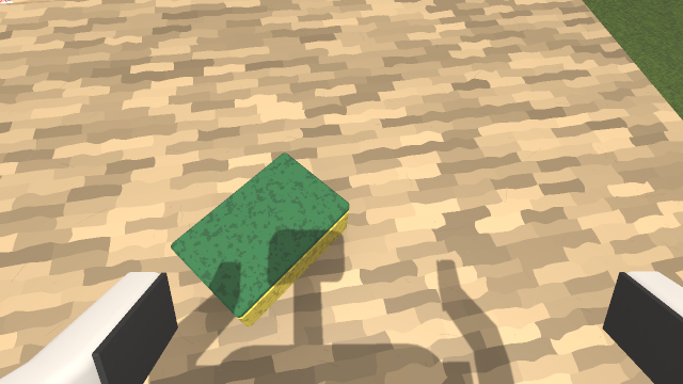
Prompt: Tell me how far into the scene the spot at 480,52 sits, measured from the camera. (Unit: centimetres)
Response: 33.3

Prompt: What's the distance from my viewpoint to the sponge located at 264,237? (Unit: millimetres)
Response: 198

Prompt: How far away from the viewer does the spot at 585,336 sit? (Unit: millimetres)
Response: 213

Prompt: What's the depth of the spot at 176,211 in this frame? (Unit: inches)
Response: 9.5

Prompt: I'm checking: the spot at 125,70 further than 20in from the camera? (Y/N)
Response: N.

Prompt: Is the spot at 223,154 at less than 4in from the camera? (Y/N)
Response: N.

